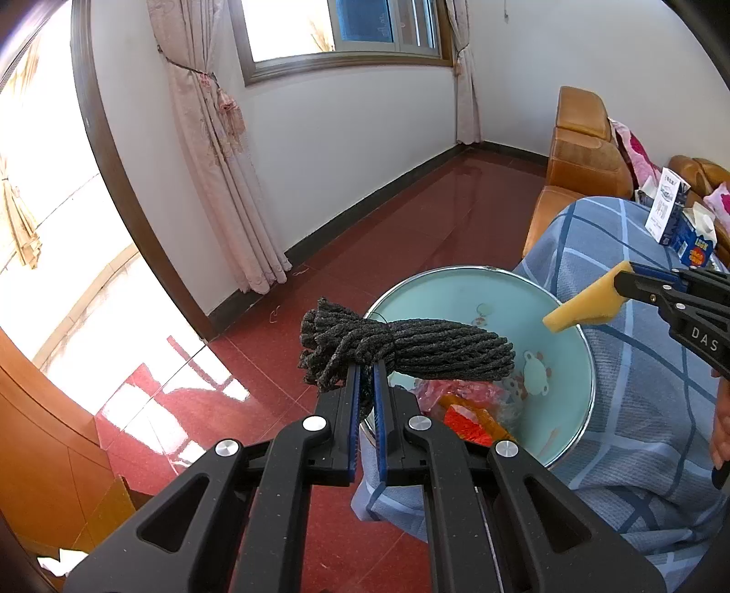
The sponge located at column 588, row 304 is how far from the camera? A rough figure will do.
15 cm

Depth estimate for the orange leather sofa located at column 584, row 159, please. A rough figure will do.
78 cm

Depth order question: does the spot at column 310, row 211 come after the pale green basin located at column 565, row 387 going away from the camera? (yes/no)
Yes

i need the depth for the spot at column 250, row 227
A rough figure will do.
88 cm

What's nearer the camera in this picture, the spot at column 555, row 268 or the spot at column 252, row 430?
The spot at column 555, row 268

What is the distance between the camera and the spot at column 185, row 304? A rough figure will do.
90 cm

how far away is the spot at column 555, row 268 from the sponge located at column 588, row 304
A rough figure will do.
14 cm

Please tell me the depth of the spot at column 286, row 216 as seen from the camera. A rough figure will do.
115 cm

